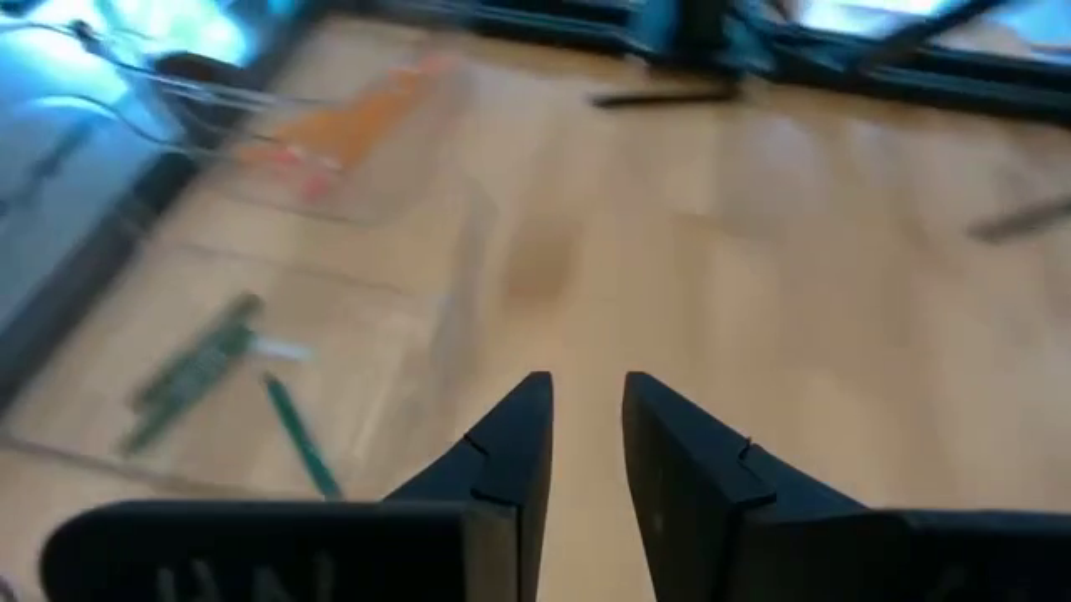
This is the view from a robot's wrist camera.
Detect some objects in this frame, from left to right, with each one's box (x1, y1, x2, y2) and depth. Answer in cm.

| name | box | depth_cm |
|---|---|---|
| clear plastic bin | [2, 201, 494, 498] | 30.7 |
| green marker | [119, 323, 254, 457] | 31.5 |
| black plastic part | [152, 52, 254, 144] | 41.3 |
| orange object | [238, 52, 455, 172] | 42.9 |
| green marker | [263, 373, 343, 500] | 28.8 |
| black plastic part | [591, 84, 740, 109] | 48.3 |

